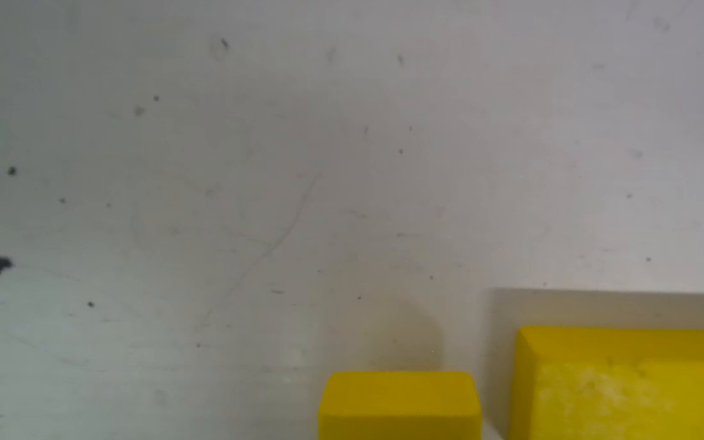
distance from camera to pixel (504, 131) (metres): 0.08
sensor-to-pixel (15, 149) distance (metres): 0.10
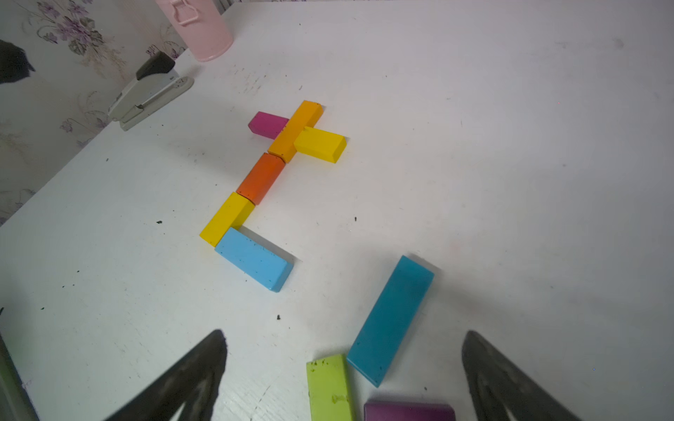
distance from camera to pixel (92, 173) (metres): 0.40
sensor-to-teal block at (392, 317) distance (metres): 0.19
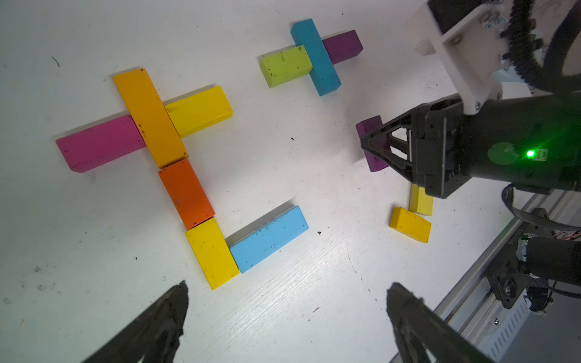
distance from camera to pixel (248, 305) (metres): 0.22
sensor-to-magenta at (100, 143) distance (metres): 0.18
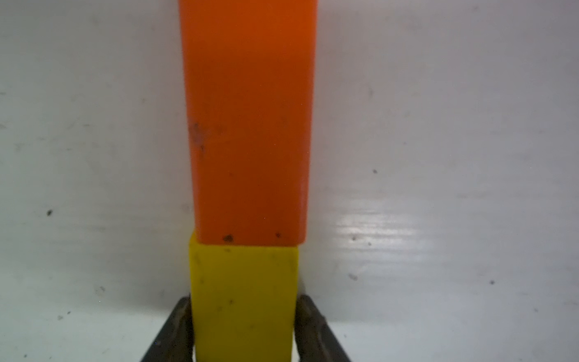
distance from camera to the orange block at (246, 103) (metres): 0.06
sensor-to-pixel (214, 296) distance (metres): 0.08
